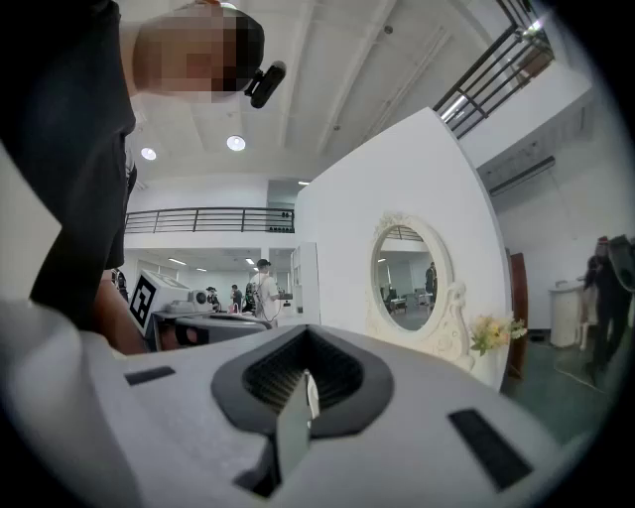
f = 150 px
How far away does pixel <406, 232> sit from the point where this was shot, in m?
0.73
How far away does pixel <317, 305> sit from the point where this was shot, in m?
2.12
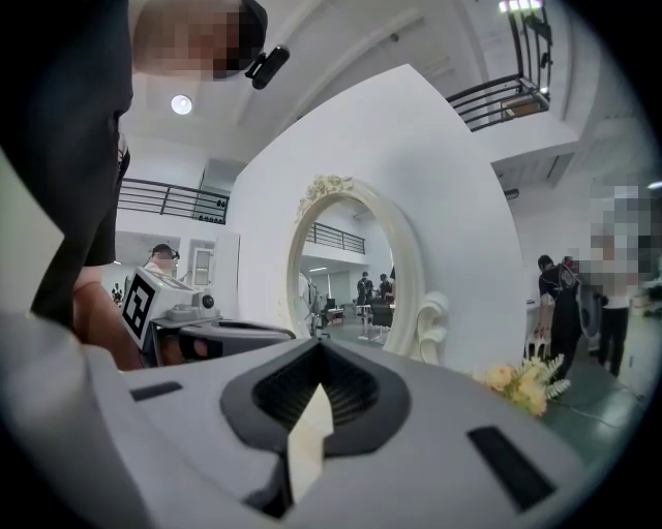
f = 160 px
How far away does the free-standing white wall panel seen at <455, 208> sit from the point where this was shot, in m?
0.26
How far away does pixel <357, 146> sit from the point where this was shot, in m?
0.46
